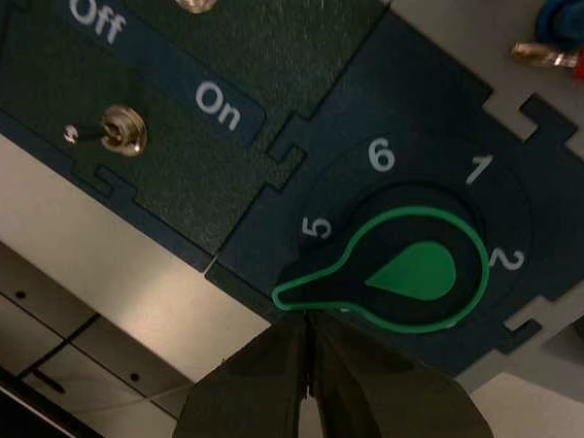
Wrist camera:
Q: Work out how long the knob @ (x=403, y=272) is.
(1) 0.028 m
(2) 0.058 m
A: 2
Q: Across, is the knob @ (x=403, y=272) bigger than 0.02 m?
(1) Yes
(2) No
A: 1
